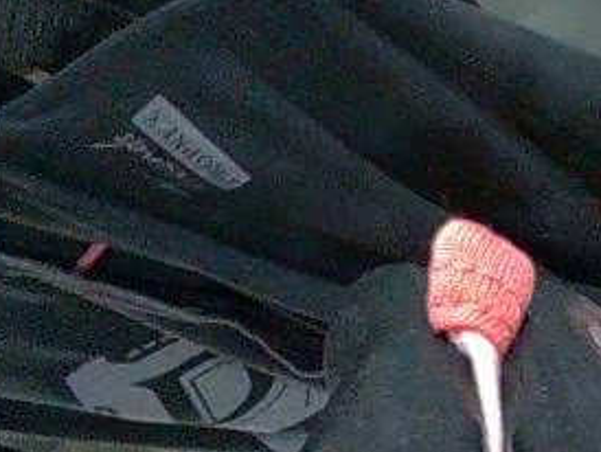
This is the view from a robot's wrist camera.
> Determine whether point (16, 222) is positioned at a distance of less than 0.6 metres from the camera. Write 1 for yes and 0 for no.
1
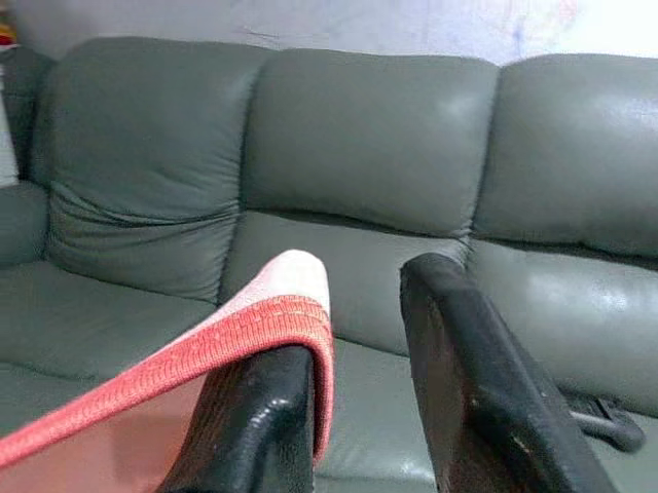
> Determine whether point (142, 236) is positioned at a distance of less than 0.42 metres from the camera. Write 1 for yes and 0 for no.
0
